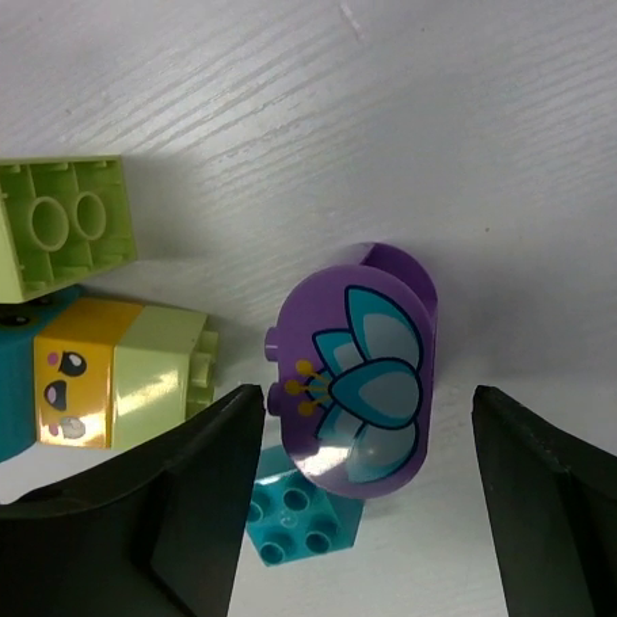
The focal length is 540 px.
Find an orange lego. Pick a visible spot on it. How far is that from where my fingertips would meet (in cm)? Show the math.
Where the fingertips would meet: pixel (365, 398), depth ~ 14.9 cm
Orange lego: pixel (73, 351), depth ~ 13.2 cm
Ahead = object depth - fingertip depth = 13.2 - 14.9 = -1.7 cm
Right of the fingertips ~ -7.3 cm
Down from the fingertips ~ -1.4 cm
Total distance = sqrt(ahead**2 + right**2 + down**2) = sqrt((-1.7)**2 + (-7.3)**2 + (-1.4)**2) = 7.6 cm
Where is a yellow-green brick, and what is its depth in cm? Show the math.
Pixel: (167, 351)
Opposite edges: (115, 377), (212, 380)
Size in the image = sqrt((212 - 115)**2 + (380 - 377)**2) = 97 px
True size ~ 2.5 cm
Depth = focal length * true size / size in the image = 540 * 2.5 / 97 = 13.9 cm
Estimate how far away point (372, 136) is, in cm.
14.1
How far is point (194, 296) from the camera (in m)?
0.164
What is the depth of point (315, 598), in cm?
19.4
